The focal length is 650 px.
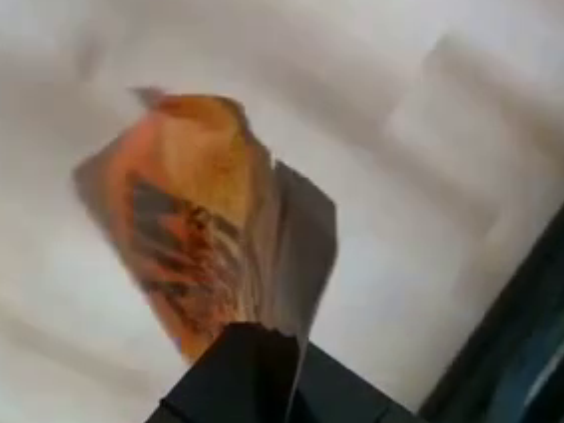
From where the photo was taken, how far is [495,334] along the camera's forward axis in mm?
296

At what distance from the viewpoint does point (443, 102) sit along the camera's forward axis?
0.876ft

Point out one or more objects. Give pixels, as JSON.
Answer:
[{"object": "orange packet", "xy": [204, 240]}]

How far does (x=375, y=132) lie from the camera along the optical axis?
0.262 meters

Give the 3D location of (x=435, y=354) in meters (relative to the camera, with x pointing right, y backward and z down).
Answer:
(0.068, -0.299, 0.064)

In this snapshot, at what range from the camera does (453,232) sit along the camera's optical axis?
285mm

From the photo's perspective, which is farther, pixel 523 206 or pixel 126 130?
pixel 523 206

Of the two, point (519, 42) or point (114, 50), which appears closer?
point (114, 50)

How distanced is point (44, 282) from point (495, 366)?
19.5 cm

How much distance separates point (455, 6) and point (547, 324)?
138 mm

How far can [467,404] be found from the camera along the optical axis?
0.296 metres

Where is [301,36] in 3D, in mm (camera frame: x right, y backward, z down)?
(6, -244, -63)

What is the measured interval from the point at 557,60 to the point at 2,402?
26.1 cm

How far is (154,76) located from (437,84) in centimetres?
11.0

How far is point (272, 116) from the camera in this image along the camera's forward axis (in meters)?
0.248

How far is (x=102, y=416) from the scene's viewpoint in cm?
26.1

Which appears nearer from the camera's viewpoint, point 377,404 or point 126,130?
point 377,404

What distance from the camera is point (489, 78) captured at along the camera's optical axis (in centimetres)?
27.0
